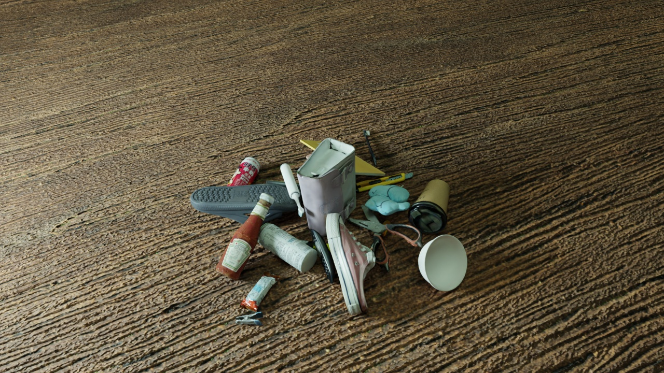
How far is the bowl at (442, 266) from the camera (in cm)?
102.7
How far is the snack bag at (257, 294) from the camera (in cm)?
103.3
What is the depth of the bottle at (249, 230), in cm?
108.1
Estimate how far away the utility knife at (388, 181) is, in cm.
126.7
